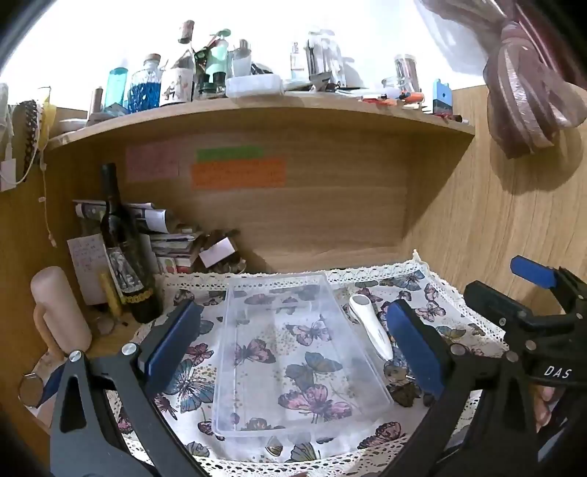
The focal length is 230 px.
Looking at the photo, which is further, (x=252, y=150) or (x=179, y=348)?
(x=252, y=150)

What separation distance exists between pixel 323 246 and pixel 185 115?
16.32 inches

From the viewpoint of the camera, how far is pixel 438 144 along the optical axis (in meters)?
0.38

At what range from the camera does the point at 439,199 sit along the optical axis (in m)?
0.40

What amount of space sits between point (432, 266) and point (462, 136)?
0.28 metres

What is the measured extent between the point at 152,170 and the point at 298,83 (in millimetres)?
363

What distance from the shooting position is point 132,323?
327mm

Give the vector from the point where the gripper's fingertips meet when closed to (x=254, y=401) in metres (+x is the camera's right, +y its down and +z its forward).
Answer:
(-0.047, 0.164, 0.086)

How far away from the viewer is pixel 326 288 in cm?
35.8

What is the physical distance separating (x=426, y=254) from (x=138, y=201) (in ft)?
2.24

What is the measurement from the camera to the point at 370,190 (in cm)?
50.9

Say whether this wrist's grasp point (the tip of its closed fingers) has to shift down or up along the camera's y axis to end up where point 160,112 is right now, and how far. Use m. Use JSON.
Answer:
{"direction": "up", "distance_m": 0.189}

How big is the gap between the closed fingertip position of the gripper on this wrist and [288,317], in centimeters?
26.4

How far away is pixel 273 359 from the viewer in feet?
0.94

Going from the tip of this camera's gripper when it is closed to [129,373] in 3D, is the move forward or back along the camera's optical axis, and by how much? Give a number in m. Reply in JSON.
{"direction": "back", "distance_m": 0.081}

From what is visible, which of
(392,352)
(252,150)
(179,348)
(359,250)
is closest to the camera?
(179,348)

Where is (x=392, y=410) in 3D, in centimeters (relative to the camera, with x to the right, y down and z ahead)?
(11.9, 20.9, 19.2)

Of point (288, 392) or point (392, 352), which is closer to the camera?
point (288, 392)

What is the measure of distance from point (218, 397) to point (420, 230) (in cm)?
52.1

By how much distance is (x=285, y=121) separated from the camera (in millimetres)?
345

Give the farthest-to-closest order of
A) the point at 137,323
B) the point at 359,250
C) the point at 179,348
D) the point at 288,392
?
the point at 359,250 → the point at 137,323 → the point at 288,392 → the point at 179,348

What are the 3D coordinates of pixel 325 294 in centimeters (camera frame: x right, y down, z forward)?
(5.2, 9.4, 35.9)

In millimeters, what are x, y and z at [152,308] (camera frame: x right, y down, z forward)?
(-260, 130, 341)

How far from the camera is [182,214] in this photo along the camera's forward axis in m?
0.47

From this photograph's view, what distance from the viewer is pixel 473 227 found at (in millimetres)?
312

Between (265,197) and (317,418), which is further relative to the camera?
(265,197)

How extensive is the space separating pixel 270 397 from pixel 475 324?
366 mm
